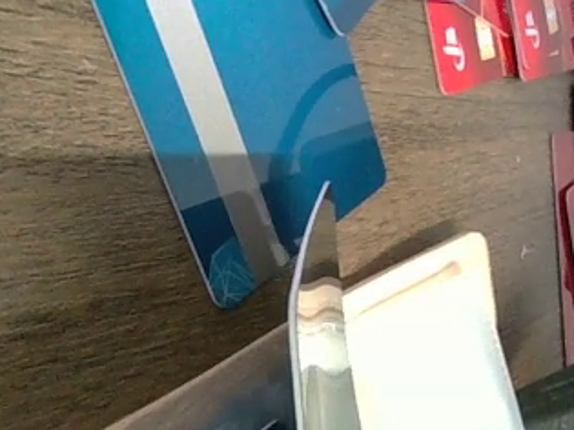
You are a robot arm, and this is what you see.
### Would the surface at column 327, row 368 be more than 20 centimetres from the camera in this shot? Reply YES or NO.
NO

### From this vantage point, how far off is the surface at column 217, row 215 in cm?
11.3

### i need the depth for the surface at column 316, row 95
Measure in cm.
13.3

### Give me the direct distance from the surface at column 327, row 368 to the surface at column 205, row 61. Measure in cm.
5.3

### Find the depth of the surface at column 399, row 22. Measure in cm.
15.7

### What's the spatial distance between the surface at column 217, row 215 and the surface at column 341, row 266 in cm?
3.3

